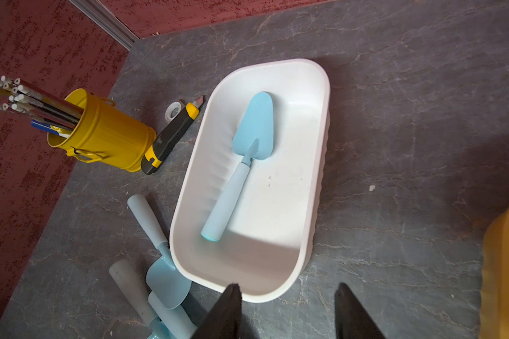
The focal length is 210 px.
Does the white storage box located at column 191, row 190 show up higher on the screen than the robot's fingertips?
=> yes
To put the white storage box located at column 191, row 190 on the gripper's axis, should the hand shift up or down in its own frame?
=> down
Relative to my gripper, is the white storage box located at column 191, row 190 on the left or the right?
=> left
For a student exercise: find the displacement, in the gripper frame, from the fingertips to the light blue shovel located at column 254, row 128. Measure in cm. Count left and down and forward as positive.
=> [4.5, -1.5, 22.9]
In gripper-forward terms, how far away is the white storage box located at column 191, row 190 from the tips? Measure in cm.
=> 15.9
